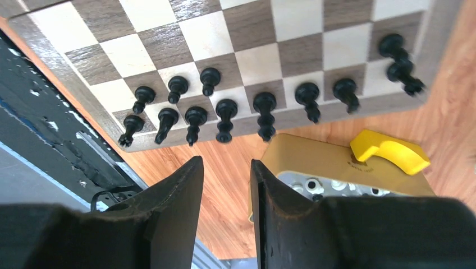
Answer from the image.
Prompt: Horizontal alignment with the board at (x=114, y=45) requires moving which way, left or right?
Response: left

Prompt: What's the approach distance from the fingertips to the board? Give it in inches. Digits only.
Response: 3.0

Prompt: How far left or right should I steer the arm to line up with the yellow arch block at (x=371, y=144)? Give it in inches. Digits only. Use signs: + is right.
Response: +5.5

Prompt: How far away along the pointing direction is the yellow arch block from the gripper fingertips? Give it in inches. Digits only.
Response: 2.5

